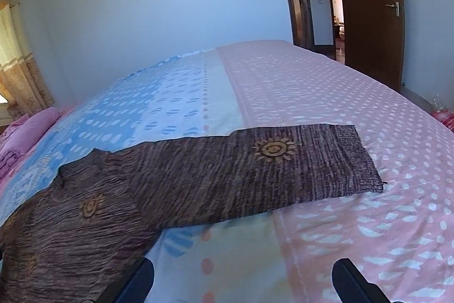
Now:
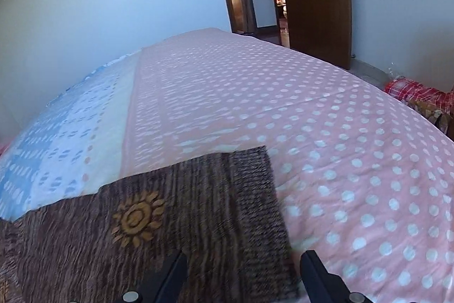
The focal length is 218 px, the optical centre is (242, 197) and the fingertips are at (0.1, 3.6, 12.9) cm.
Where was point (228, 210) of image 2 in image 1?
[339, 150]
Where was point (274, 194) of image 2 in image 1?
[363, 147]
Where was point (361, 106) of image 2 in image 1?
[408, 116]
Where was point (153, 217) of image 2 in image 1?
[289, 149]
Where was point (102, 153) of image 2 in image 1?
[221, 114]
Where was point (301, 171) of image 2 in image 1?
[376, 140]
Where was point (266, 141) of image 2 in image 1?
[353, 124]
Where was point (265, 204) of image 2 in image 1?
[359, 150]
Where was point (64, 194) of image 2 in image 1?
[183, 136]
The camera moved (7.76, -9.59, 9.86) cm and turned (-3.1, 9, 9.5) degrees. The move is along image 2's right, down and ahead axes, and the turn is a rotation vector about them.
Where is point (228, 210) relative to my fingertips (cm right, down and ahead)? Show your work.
In image 1: (339, 150)
Lens distortion: too large to triangulate
Estimated depth: about 15.7 cm
Right of the camera = (x - centre x) * depth / focal length = (228 - 242) * 15.7 / 218 = -1.0 cm
Down from the camera = (y - centre y) * depth / focal length = (210 - 197) * 15.7 / 218 = 0.9 cm
Offset = (right, down, depth) - fingertips = (-1.0, 0.9, 15.7) - (0.1, 3.6, 12.9) = (-1.1, -2.7, 2.8) cm
Is that point where the fingertips would close? no
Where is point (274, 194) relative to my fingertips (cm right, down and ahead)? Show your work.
In image 1: (363, 147)
Lens distortion: too large to triangulate
Estimated depth: about 15.8 cm
Right of the camera = (x - centre x) * depth / focal length = (274 - 242) * 15.8 / 218 = 2.3 cm
Down from the camera = (y - centre y) * depth / focal length = (194 - 197) * 15.8 / 218 = -0.2 cm
Offset = (right, down, depth) - fingertips = (2.3, -0.2, 15.8) - (0.1, 3.6, 12.9) = (2.2, -3.8, 2.9) cm
Is that point where the fingertips would close? no
